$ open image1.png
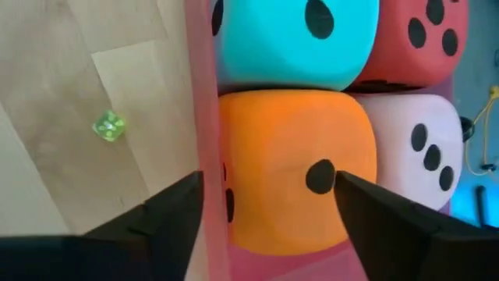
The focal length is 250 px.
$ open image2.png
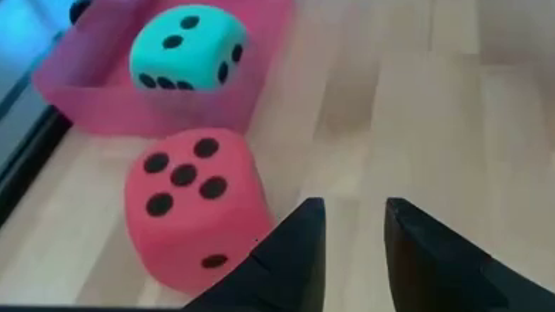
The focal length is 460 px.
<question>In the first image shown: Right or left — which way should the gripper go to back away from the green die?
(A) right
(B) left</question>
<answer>A</answer>
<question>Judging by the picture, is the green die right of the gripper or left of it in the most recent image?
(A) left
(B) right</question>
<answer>A</answer>
